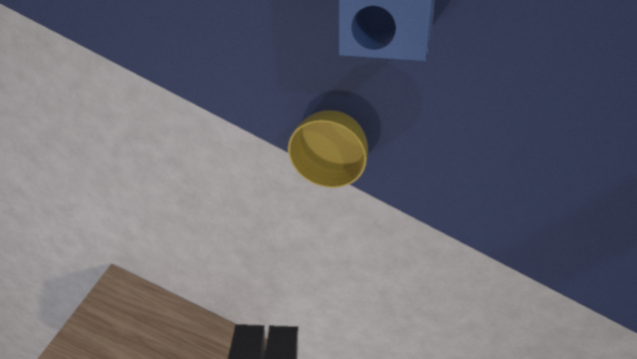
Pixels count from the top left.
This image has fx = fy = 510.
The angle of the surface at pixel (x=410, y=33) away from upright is 90 degrees.
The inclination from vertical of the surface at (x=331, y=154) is 90 degrees.
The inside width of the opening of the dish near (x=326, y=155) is 70 mm.
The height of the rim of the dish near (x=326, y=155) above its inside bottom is 24 mm.
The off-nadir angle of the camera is 39 degrees.
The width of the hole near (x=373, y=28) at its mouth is 31 mm.
